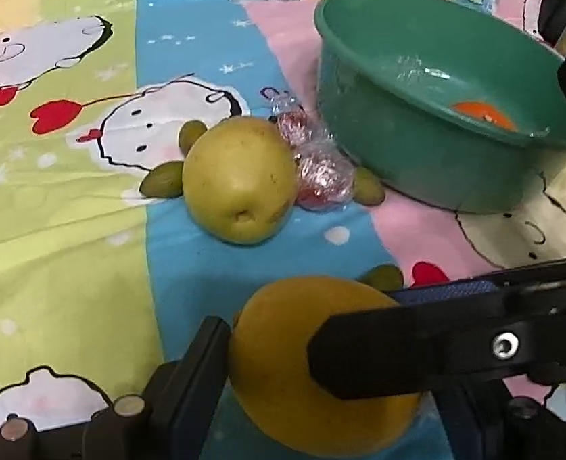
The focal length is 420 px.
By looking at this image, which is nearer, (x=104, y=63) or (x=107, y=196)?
(x=107, y=196)

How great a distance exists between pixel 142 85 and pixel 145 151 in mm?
83

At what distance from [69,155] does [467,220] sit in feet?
0.808

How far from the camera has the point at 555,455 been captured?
54 mm

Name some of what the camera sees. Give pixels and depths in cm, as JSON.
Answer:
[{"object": "striped cartoon bedsheet", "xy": [11, 197], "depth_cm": 20.4}]

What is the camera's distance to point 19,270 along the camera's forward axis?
0.174 m

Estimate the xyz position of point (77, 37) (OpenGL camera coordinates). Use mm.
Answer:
(-206, 183, -338)

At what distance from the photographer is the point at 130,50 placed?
0.328 metres

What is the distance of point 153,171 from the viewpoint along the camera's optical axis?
0.214m

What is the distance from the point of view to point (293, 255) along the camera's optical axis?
201 mm

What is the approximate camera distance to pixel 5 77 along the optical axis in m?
0.285

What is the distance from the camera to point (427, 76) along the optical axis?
32.7 centimetres

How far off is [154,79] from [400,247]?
0.222m

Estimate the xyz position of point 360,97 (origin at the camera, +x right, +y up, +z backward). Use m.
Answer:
(0.040, 0.070, -0.209)

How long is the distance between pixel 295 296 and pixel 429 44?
0.303 m

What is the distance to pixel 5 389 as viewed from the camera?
0.449 feet

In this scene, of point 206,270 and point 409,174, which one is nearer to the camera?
point 206,270

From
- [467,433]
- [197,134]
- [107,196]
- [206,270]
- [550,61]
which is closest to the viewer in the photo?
[467,433]
